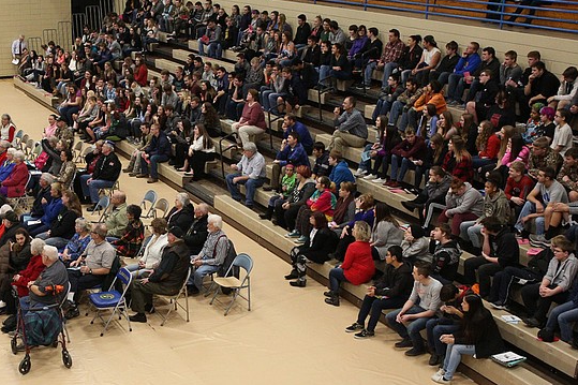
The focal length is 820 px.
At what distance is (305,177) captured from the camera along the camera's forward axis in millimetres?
12789

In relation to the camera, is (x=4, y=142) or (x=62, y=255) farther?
(x=4, y=142)

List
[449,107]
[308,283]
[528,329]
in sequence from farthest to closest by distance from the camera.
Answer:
[449,107] > [308,283] > [528,329]

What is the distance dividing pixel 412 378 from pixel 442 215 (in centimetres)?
260

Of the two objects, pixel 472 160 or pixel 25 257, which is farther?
pixel 472 160

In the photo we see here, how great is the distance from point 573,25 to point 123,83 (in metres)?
10.2

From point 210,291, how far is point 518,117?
216 inches

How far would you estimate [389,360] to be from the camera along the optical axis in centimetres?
965

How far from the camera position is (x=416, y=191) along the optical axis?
503 inches

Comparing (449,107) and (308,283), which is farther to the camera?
(449,107)

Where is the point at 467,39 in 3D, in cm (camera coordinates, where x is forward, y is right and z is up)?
(1544, 303, 263)

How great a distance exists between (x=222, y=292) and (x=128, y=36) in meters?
15.0

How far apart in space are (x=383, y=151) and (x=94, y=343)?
5766 mm

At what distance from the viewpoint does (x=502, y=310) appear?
9.87 metres

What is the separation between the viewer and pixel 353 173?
44.9ft

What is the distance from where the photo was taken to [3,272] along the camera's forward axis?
33.0 ft

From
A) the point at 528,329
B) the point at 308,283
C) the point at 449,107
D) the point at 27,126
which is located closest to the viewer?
the point at 528,329

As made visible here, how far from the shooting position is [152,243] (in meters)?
10.9

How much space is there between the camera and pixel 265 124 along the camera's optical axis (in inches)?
629

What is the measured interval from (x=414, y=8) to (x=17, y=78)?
15.0 metres

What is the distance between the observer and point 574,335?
29.6ft

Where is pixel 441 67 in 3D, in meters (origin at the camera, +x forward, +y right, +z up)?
(14.73, 2.49, 2.07)

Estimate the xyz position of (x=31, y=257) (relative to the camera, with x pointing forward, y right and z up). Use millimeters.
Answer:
(9888, -3190, -799)
